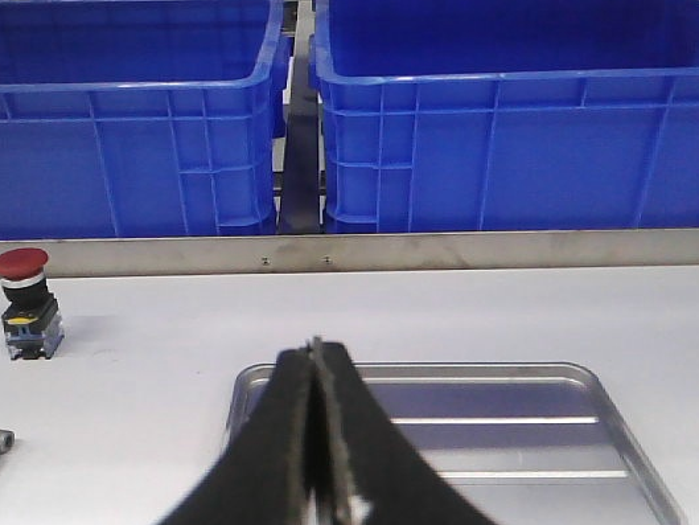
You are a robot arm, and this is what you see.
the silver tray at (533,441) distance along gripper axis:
215 mm.
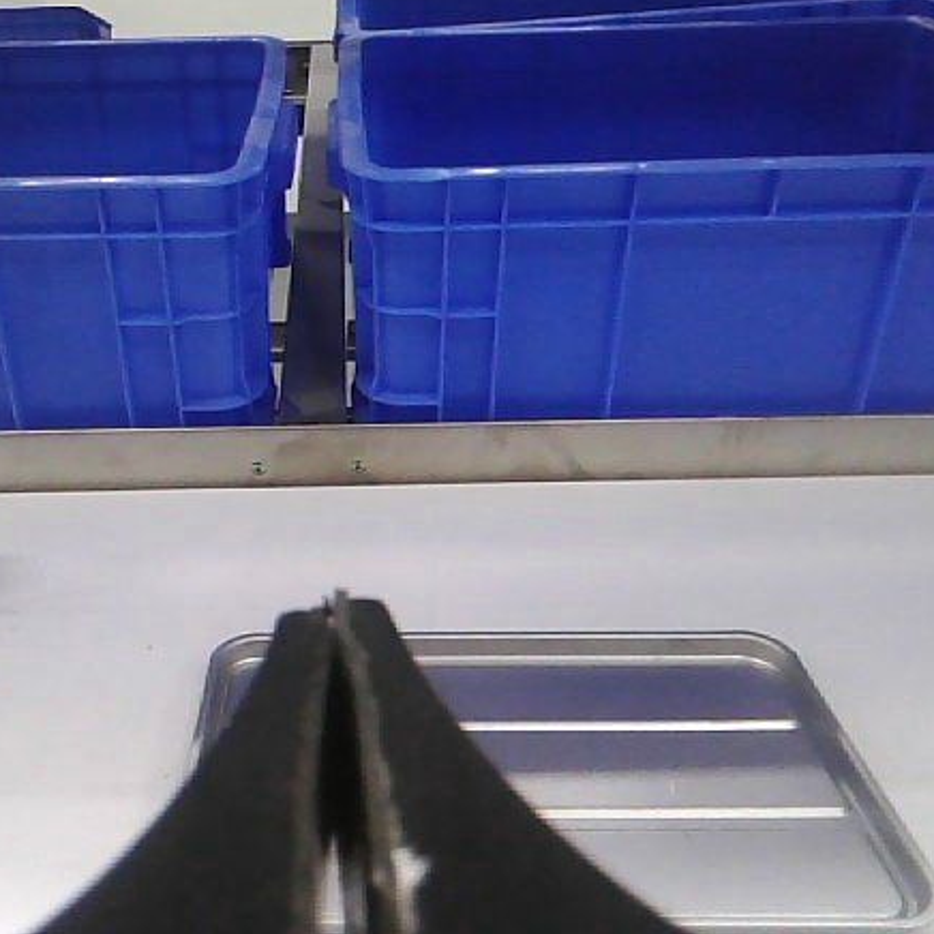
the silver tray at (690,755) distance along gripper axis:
216 mm.
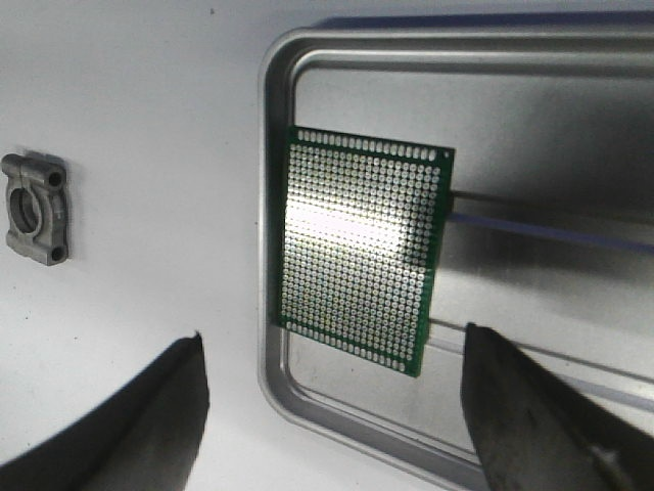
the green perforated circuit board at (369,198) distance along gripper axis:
65 mm.
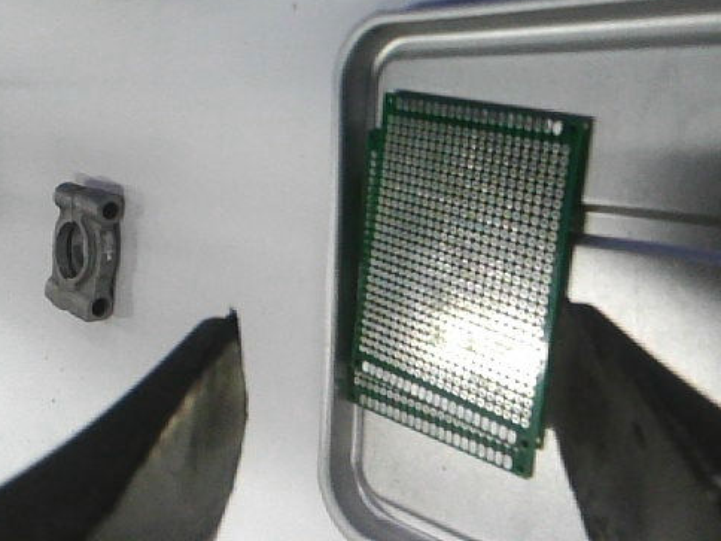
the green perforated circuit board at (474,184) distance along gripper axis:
77 mm.
